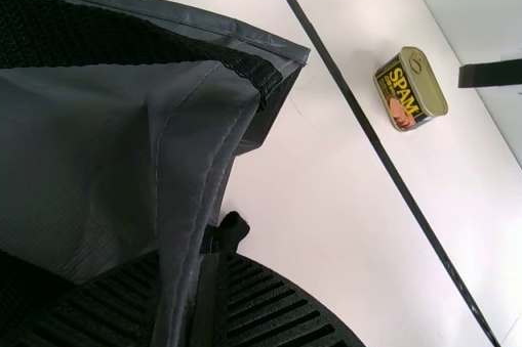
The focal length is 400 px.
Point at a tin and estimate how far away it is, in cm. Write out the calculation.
Position in the image: (407, 83)
Edge pixels: (395, 58), (424, 123)
Size in pixels = √((424 - 395)² + (123 - 58)²) = 71 px
True size ≈ 8.4 cm
Depth = focal length × true size / size in pixels = 400 × 8.4 / 71 = 47.3 cm
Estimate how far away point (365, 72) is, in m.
0.491
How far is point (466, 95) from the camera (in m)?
0.604
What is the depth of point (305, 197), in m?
0.390
